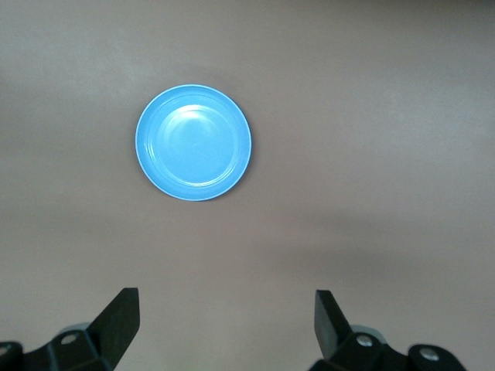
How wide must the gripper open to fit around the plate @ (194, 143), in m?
Approximately 0.200 meters.
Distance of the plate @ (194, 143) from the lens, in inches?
Approximately 20.9 inches.
